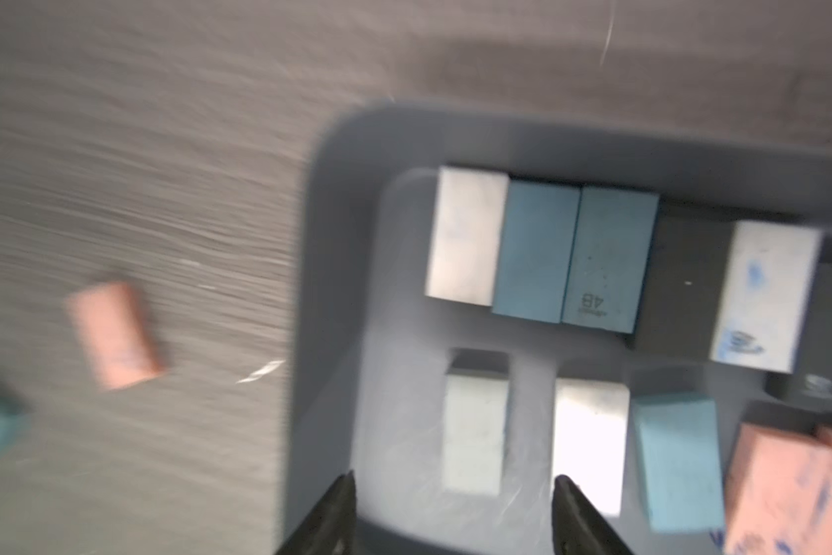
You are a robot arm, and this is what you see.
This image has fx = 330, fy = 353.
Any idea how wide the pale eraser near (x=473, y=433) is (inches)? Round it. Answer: Probably around 1 in.
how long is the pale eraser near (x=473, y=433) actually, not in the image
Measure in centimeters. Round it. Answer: Approximately 5 cm.
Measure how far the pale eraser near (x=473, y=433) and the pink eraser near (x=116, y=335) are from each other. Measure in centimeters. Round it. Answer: Roughly 17 cm.
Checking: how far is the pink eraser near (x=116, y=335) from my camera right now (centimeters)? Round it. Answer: 16 cm, roughly.
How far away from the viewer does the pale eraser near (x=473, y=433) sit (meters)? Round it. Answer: Around 0.13 m.
